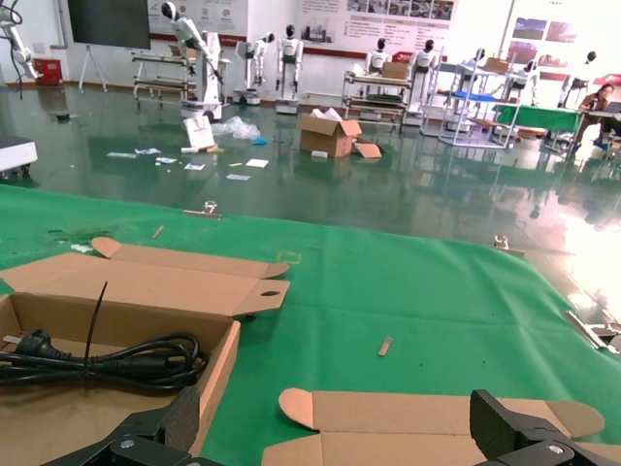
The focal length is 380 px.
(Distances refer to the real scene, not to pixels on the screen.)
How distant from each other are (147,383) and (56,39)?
7.541 meters

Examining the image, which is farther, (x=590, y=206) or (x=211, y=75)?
(x=211, y=75)

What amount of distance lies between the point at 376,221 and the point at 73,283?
2.549m

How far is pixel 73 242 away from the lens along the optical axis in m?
0.600

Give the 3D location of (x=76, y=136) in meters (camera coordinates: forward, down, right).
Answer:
(4.012, -1.057, -2.520)

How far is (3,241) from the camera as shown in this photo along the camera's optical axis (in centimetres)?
57.5

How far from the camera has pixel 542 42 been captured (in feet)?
16.474

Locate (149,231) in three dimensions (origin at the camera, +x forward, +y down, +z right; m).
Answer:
(0.661, -0.007, -0.284)

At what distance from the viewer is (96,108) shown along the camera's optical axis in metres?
5.223

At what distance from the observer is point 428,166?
14.194ft

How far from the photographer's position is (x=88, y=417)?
0.324 metres

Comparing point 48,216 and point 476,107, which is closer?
point 48,216

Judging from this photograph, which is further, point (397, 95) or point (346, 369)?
point (397, 95)

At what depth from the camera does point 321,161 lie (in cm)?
409.5

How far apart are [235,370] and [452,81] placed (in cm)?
586.7

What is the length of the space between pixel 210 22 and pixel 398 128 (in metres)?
3.648

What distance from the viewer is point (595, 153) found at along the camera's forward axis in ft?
17.292
